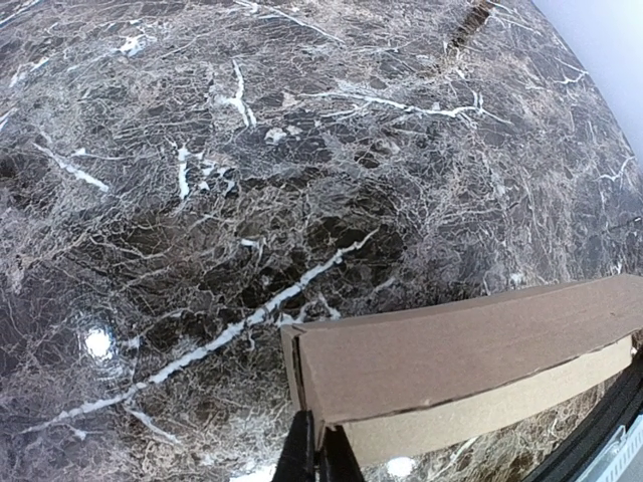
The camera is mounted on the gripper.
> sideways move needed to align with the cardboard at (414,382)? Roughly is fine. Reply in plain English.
To be in line with the cardboard at (414,382), the fingertips should slide 3 cm to the right.
